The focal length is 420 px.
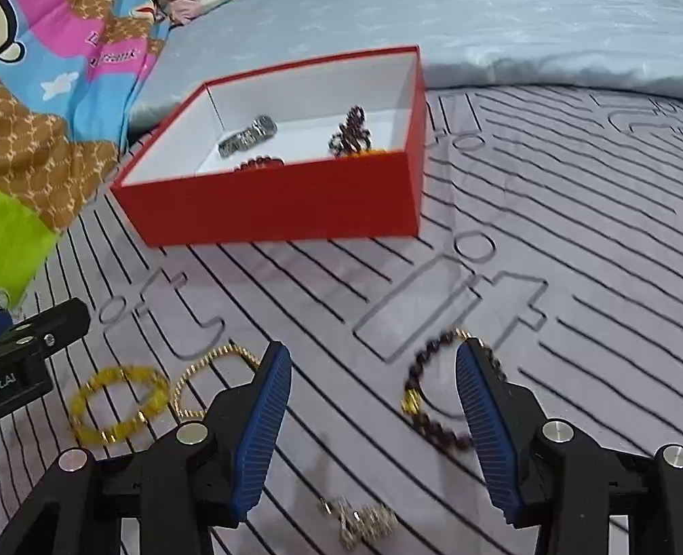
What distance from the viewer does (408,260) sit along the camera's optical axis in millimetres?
256

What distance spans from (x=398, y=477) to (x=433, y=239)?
149mm

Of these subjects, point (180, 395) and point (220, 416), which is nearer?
point (220, 416)

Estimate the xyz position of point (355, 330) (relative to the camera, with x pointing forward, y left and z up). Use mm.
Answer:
(233, -7, -30)

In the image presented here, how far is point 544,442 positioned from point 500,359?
136 millimetres

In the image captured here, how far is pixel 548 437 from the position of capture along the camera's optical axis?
72 millimetres

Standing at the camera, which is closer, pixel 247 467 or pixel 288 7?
pixel 247 467

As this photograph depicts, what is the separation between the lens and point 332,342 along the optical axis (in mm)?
232

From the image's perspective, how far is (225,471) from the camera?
0.074 metres

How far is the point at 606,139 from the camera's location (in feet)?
0.944

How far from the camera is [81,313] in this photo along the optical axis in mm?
174

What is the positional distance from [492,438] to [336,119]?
14.53 inches

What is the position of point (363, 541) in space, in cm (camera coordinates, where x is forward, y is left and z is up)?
(16.1, -0.7, -11.8)

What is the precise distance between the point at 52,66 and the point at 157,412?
585mm

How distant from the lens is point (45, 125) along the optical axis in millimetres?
429

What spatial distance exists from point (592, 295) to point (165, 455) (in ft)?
0.728

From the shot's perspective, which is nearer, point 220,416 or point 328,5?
point 220,416

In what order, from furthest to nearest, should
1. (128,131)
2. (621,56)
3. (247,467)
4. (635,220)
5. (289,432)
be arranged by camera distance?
(128,131) → (621,56) → (635,220) → (289,432) → (247,467)

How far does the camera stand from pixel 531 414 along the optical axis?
8.4 centimetres

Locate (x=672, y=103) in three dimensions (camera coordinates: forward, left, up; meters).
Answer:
(0.312, -0.346, 0.178)

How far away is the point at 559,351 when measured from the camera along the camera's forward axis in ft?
0.634

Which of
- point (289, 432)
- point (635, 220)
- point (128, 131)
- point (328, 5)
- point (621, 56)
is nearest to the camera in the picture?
point (289, 432)

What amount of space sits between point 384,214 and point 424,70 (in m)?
0.218
